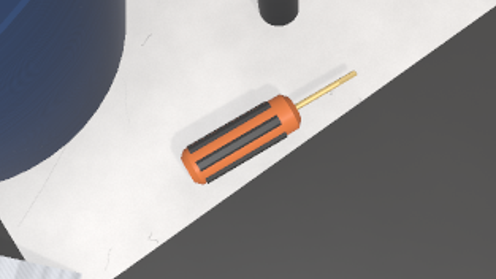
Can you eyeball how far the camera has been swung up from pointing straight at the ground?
16 deg.
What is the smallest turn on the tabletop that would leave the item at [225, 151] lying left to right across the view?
30 deg.
